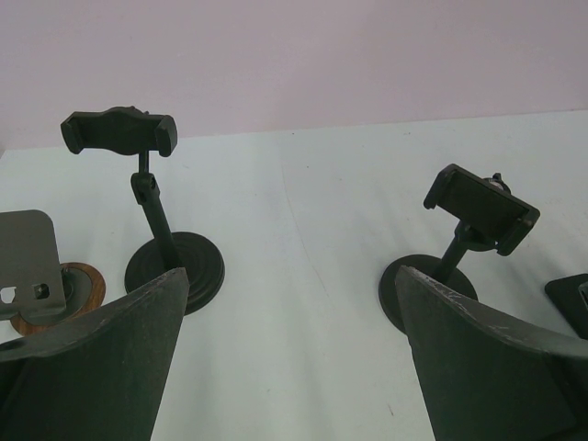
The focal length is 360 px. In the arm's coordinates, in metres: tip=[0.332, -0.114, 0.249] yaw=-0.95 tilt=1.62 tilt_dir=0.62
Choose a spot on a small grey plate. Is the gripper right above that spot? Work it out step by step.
Small grey plate: pixel (28, 258)
Where the gripper would land: (284, 421)
Offset right in the image ~ -0.243 m
Offset up in the image ~ 0.114 m
Image right, in the arm's axes = (cos(yaw), sin(yaw)) = (cos(-0.95), sin(-0.95)) = (0.582, -0.813)
Image up, in the arm's axes = (-sin(yaw), cos(yaw)) = (0.813, 0.582)
Move = offset right * image right + offset up * image up = -0.243 * (0.582, -0.813) + 0.114 * (0.813, 0.582) = (-0.049, 0.264) m
Target = tip + move = (0.332, -0.114) + (-0.049, 0.264) = (0.283, 0.150) m
Length of the move = sqrt((-0.049)**2 + 0.264**2) = 0.269 m
Lined up (within 0.02 m)? 0.269 >= 0.02, so no
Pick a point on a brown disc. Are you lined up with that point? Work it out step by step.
Brown disc: pixel (79, 280)
Where the gripper would land: (284, 421)
Offset right in the image ~ -0.236 m
Offset up in the image ~ 0.139 m
Image right, in the arm's axes = (cos(yaw), sin(yaw)) = (cos(-0.95), sin(-0.95)) = (0.582, -0.813)
Image up, in the arm's axes = (-sin(yaw), cos(yaw)) = (0.813, 0.582)
Move = offset right * image right + offset up * image up = -0.236 * (0.582, -0.813) + 0.139 * (0.813, 0.582) = (-0.024, 0.273) m
Target = tip + move = (0.332, -0.114) + (-0.024, 0.273) = (0.308, 0.159) m
Length of the move = sqrt((-0.024)**2 + 0.273**2) = 0.274 m
Lined up (within 0.02 m)? 0.274 >= 0.02, so no
